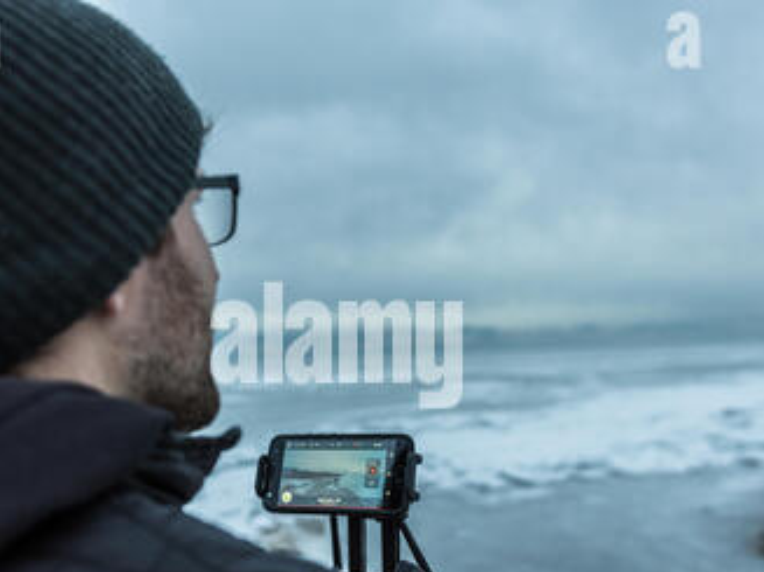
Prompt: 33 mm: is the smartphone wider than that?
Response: Yes

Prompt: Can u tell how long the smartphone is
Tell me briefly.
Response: Probably 154 mm.

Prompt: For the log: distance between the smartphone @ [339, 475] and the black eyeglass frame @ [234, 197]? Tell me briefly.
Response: Around 383 mm, point to point.

